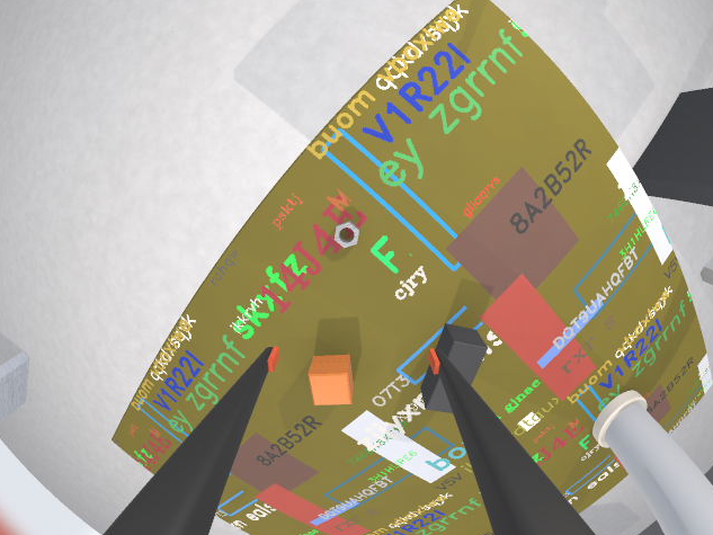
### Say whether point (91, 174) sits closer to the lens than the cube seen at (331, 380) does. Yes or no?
no

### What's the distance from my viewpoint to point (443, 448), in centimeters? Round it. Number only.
35

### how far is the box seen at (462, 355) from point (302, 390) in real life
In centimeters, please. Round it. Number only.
17

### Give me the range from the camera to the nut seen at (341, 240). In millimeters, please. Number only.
277

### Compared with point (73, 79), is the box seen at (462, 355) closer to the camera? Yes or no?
yes

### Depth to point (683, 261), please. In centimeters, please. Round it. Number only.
110

